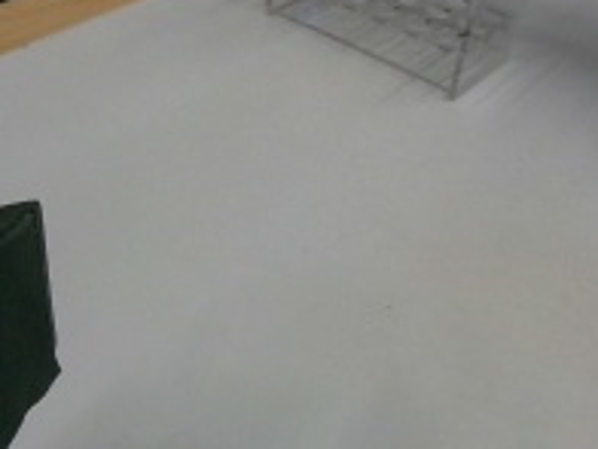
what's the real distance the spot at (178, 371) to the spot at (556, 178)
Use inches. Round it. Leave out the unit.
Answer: 9
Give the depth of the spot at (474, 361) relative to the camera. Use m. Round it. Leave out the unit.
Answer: 0.27
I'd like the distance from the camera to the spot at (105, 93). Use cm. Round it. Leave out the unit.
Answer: 38
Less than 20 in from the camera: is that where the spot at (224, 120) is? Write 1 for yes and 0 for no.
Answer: 1
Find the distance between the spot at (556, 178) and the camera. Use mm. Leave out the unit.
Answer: 356
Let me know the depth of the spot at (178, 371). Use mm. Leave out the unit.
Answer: 254
